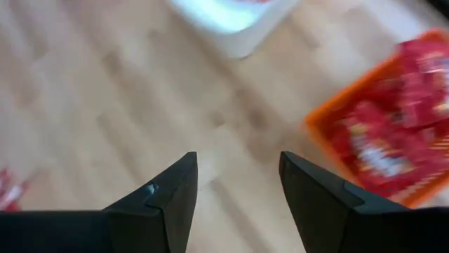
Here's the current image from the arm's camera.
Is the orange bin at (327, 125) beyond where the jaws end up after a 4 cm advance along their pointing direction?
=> Yep
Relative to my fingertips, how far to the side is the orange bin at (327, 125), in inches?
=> 3.4 in right
